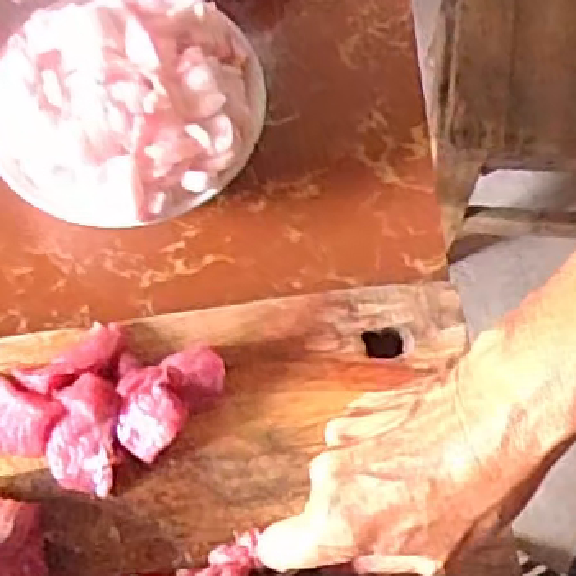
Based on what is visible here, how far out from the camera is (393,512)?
33.4 centimetres

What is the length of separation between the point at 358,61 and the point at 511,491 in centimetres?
34.1

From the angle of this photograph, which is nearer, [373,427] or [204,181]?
[373,427]

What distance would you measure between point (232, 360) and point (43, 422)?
10.0 cm

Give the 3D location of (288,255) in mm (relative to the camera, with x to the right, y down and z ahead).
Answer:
(0, -18, 540)

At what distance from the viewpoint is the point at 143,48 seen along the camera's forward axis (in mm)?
489

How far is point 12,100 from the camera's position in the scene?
1.638ft

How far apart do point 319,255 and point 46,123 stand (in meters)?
0.164

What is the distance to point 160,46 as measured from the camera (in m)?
0.504

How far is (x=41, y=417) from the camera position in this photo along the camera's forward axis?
1.510 feet

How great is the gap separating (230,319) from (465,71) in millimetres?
533

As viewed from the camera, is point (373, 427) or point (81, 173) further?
point (81, 173)

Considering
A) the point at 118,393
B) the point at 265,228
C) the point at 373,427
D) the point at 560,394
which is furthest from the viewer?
the point at 265,228

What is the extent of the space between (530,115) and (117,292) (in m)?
0.537

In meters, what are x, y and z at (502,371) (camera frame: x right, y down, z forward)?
(0.076, 0.030, 0.332)

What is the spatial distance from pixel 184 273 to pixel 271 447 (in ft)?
0.388

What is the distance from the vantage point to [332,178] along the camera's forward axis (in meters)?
0.558

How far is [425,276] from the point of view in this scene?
536 millimetres

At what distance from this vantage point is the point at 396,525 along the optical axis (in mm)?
334

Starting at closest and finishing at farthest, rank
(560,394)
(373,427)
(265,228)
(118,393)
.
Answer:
(560,394)
(373,427)
(118,393)
(265,228)

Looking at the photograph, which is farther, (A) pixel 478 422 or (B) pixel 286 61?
(B) pixel 286 61

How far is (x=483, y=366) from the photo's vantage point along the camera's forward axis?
0.339 meters

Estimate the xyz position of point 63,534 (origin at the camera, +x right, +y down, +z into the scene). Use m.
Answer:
(-0.110, 0.121, 0.458)
